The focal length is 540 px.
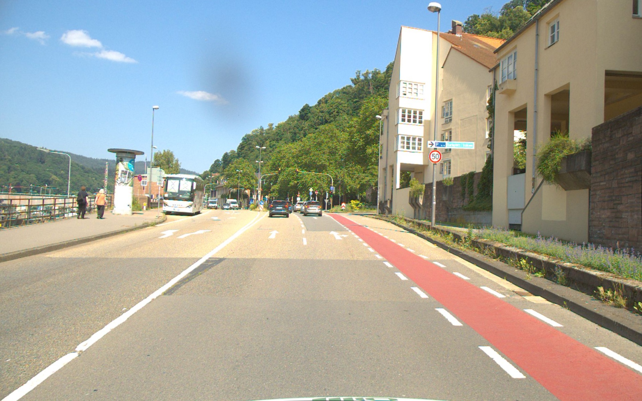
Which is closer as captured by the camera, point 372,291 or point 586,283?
point 586,283

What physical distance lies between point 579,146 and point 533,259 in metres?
9.11

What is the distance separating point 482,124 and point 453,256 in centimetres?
3393

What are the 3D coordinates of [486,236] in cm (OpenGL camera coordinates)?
(469, -109, -1584)

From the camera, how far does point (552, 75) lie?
22925 mm

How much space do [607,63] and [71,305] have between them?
1920cm

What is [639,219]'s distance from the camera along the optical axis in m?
13.8

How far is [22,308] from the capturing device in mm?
7498

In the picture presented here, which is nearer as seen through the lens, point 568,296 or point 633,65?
point 568,296

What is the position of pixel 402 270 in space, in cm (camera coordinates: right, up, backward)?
(170, -154, -1196)

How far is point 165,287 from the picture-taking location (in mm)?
9252

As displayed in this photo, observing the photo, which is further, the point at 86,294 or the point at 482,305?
the point at 86,294

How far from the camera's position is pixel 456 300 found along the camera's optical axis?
27.7 feet

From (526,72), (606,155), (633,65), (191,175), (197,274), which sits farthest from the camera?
(191,175)

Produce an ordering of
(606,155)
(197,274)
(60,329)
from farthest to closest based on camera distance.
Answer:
(606,155), (197,274), (60,329)

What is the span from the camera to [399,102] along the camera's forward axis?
5576 cm

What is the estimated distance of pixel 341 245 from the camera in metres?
18.1

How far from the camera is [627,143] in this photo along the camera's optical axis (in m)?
14.6

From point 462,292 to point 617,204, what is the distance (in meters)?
8.53

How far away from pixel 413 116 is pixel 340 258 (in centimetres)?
4392

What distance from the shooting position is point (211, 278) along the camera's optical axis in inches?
410

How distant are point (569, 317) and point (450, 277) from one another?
12.4 ft

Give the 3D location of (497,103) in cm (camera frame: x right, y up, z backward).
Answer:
(920, 484, -2910)
